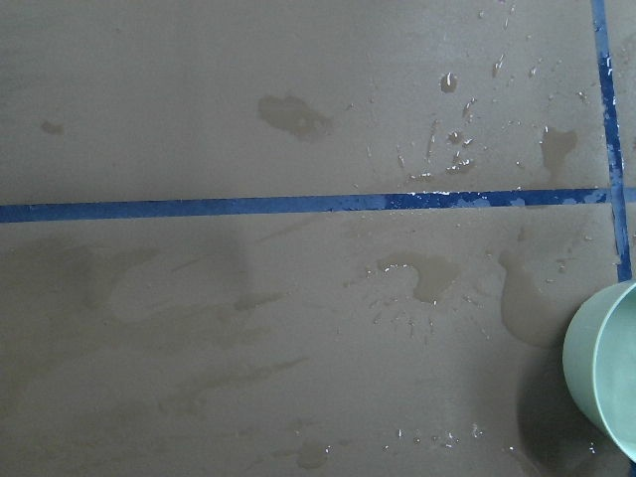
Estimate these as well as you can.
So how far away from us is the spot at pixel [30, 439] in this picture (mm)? The estimated depth of the spot at pixel [30, 439] from the camera is 259 mm.
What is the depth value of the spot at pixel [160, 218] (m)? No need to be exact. The range from the camera to the spot at pixel [160, 218] is 0.27 m.
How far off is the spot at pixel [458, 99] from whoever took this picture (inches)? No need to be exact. Seen from the camera, the spot at pixel [458, 99] lies at a depth of 12 in.
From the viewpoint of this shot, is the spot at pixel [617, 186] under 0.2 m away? No
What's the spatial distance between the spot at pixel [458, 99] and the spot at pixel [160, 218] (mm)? In the real scene, the spot at pixel [458, 99] and the spot at pixel [160, 218] are separated by 203 mm, point to point.
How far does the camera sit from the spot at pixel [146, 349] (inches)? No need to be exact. The camera sees the spot at pixel [146, 349] at a depth of 11 in.
